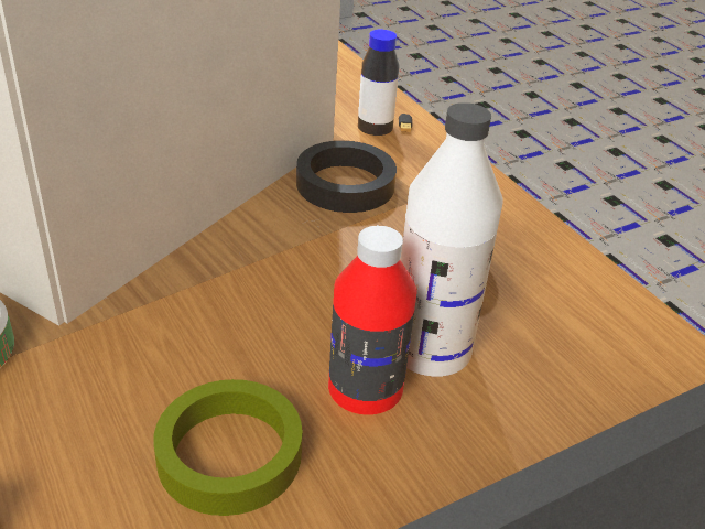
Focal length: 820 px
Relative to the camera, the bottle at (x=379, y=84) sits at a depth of 91.8 cm.
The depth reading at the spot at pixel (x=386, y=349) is 57.8 cm.
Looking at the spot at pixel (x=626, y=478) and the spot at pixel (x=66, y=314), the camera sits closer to the spot at pixel (x=626, y=478).
